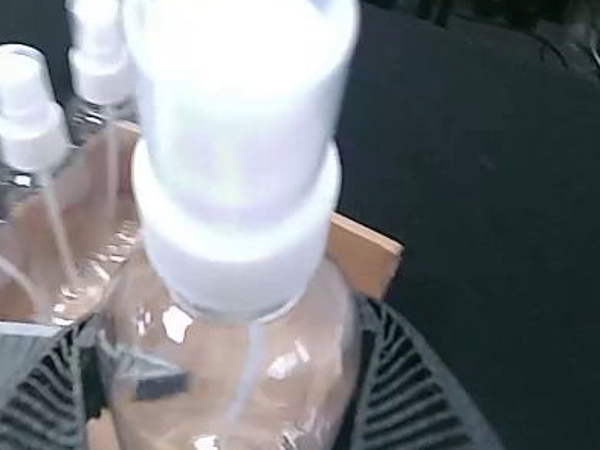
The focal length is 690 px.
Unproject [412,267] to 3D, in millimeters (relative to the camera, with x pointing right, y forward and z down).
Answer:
(55, 344, 21)

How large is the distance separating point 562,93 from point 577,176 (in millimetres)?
62

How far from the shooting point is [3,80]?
0.705ft

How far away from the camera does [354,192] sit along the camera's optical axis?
1.201 ft

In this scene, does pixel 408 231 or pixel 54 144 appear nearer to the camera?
pixel 54 144

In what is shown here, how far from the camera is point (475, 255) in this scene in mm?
352

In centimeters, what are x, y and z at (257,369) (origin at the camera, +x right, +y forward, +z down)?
(-0.7, 10.6, 2.2)

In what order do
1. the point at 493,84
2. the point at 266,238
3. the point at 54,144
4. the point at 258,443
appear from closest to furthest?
the point at 266,238 → the point at 258,443 → the point at 54,144 → the point at 493,84

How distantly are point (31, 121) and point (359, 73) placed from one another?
0.23 m

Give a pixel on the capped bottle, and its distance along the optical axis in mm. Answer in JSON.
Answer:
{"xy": [229, 234], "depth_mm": 83}

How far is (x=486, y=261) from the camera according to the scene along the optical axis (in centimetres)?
35.1

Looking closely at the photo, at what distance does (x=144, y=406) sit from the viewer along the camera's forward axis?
4.33 inches

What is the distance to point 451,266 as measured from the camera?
34.7 centimetres

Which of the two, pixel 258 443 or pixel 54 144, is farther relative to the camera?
pixel 54 144

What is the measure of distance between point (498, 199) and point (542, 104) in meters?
0.08

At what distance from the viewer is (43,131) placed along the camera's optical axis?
0.773 feet

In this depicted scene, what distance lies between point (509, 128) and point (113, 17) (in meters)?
0.24

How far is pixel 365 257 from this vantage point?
0.30 meters
